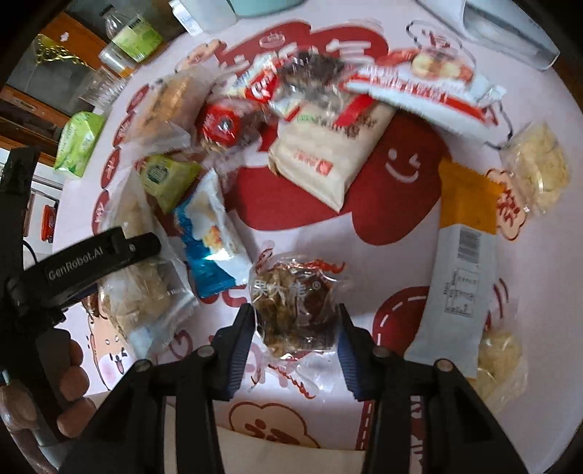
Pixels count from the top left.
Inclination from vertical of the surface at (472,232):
76°
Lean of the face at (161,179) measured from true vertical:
89°
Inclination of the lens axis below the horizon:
73°
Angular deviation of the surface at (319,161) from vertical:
85°
